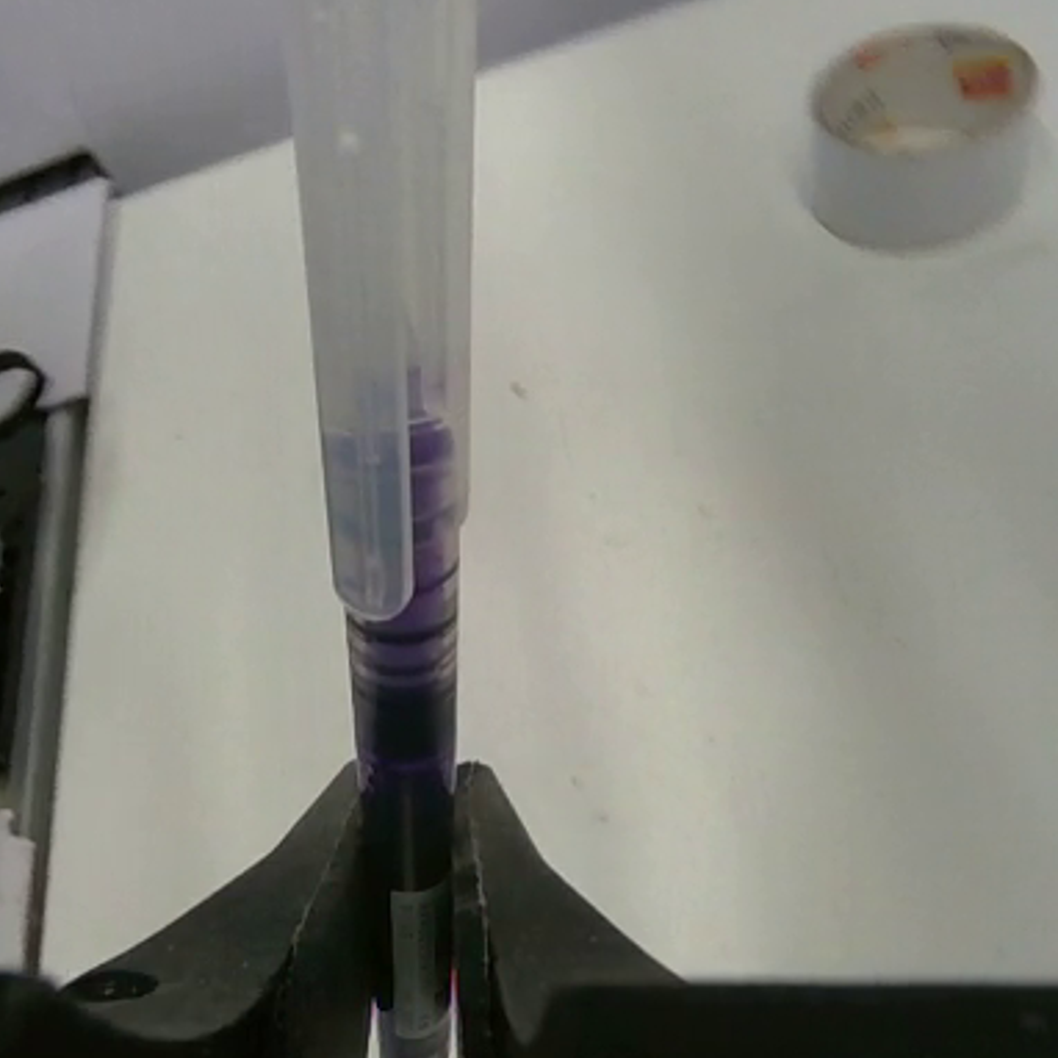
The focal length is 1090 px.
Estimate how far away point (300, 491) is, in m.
0.47
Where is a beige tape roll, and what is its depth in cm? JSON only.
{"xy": [923, 106], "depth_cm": 46.2}
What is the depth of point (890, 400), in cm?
40.6
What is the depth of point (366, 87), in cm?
6.2
